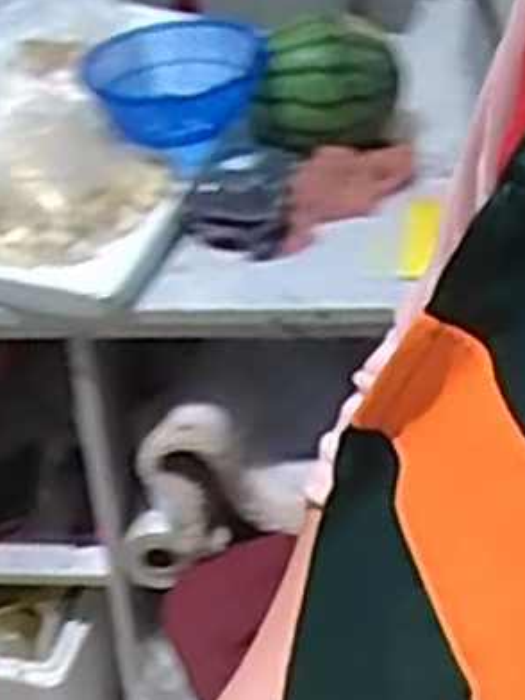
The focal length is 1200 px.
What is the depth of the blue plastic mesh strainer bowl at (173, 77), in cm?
117.1
